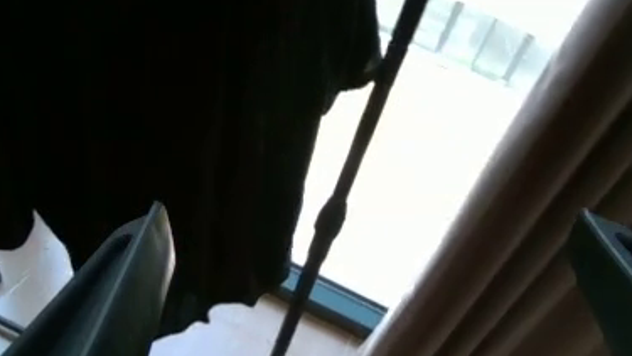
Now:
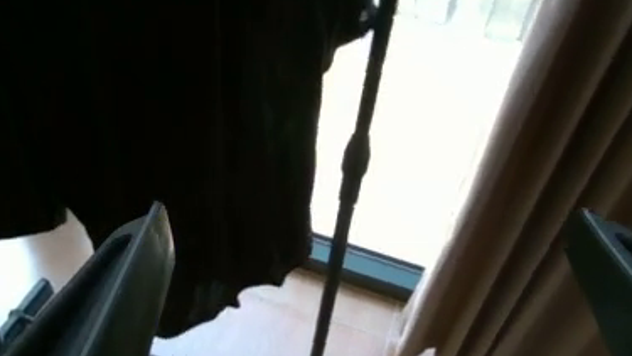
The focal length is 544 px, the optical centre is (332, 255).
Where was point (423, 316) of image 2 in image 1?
[376, 355]
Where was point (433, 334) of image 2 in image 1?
out of view
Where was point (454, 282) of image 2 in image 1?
[408, 330]
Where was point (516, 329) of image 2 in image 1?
out of view
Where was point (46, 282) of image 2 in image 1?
out of view
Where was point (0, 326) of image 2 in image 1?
out of view
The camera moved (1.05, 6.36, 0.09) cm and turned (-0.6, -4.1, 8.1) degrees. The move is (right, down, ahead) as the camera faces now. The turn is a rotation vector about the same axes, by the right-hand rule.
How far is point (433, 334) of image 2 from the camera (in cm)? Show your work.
Same point in image 1: out of view, so can't triangulate
Depth by eye: about 134.8 cm
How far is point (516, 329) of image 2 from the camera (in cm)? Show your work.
Same point in image 1: out of view, so can't triangulate
Depth by eye: about 120.3 cm
